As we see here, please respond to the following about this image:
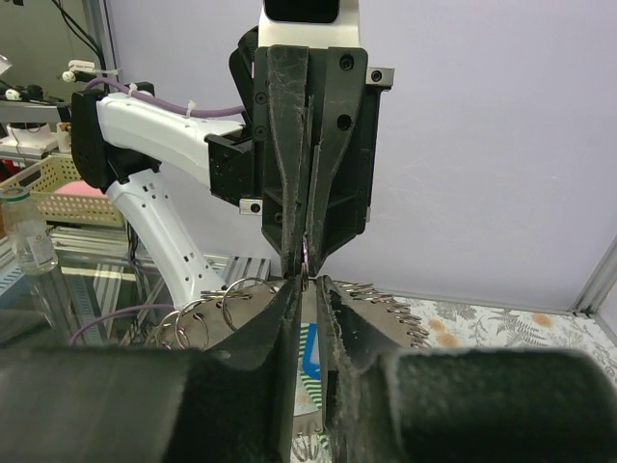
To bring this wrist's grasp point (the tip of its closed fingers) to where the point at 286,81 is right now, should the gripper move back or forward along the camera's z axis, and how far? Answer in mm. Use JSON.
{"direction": "forward", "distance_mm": 41}

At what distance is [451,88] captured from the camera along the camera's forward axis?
64.1 centimetres

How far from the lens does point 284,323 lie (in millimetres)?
95

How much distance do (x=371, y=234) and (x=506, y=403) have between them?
78.0cm

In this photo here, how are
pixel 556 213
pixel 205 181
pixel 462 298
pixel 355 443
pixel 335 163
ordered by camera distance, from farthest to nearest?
pixel 462 298
pixel 556 213
pixel 205 181
pixel 335 163
pixel 355 443

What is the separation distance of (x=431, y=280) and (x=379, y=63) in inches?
18.77

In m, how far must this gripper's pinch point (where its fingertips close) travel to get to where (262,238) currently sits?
0.69

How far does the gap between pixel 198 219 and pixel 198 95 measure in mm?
258

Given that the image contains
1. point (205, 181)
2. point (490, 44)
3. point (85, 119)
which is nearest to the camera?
point (205, 181)

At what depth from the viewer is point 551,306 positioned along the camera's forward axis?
0.87m

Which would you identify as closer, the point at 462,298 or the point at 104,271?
the point at 104,271

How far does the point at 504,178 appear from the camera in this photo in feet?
2.36

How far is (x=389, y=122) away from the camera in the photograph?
67.7cm

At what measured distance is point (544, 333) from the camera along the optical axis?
74.3 cm

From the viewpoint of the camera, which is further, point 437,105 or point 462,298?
point 462,298

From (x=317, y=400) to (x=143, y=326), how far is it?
33.3cm

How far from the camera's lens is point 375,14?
591 millimetres

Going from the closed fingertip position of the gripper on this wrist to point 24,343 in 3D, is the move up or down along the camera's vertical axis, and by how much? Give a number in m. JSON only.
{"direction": "down", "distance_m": 0.155}

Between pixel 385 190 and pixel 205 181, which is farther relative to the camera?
pixel 385 190

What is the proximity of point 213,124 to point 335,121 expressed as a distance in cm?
21.8

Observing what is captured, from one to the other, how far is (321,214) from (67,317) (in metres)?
0.67

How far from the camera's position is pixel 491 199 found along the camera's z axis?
74.2cm

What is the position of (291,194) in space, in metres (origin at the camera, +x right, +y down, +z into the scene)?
(-0.009, -0.018, 0.168)

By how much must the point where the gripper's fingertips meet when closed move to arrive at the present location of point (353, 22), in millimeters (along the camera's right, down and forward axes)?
(24, -137, 58)

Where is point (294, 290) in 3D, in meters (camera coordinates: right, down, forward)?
(-0.006, 0.018, 0.125)

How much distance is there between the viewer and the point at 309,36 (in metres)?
0.21

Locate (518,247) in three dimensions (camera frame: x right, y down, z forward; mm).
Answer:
(438, 25, 795)
